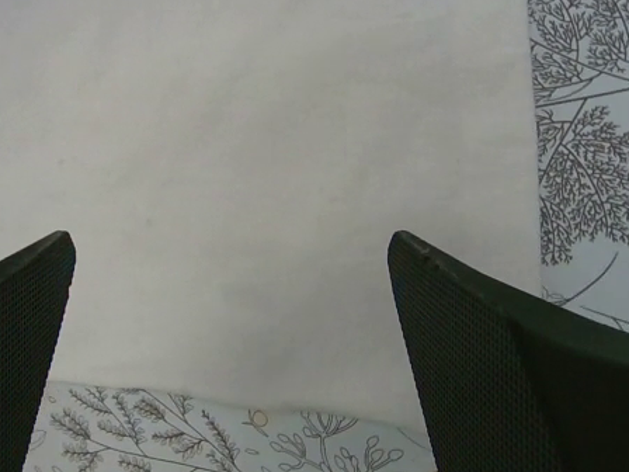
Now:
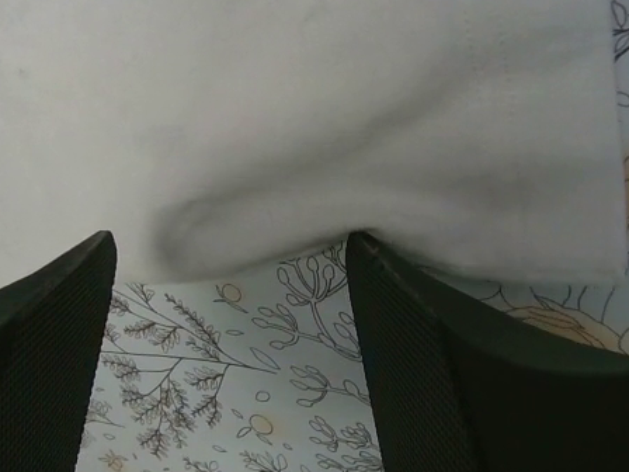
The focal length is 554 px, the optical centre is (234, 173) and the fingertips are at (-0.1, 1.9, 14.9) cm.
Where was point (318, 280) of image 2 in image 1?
[331, 421]
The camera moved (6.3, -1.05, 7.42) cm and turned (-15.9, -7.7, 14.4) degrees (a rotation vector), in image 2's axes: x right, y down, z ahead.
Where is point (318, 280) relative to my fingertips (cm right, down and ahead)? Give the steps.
Match in image 1: (331, 421)
Lens distortion: small
Corrected for the turn = (331, 421) rotated by (15.9, 7.7, -14.4) degrees = (438, 221)
Shift in x = 438 − 318 = 120 px
Pixels from centre = 438 − 234 = 204 px
Depth = (focal length × move right − pixels from centre × move ahead) / shift = (554 × 6.3 − 204 × 7.42) / 120 = (3490.2 − 1513.68) / 120 = 1976.52 / 120 = 16.5 cm
Right of the camera = (x − centre x) × depth / focal length = (318 − 234) × 16.5 / 554 = 2.5 cm
Down from the camera = (y − centre y) × depth / focal length = (280 − 173) × 16.5 / 554 = 3.2 cm
From the fingertips = (right, down, depth) − fingertips = (2.5, 3.2, 16.5) − (-0.1, 1.9, 14.9) = (2.6, 1.3, 1.6) cm
Between the fingers? no
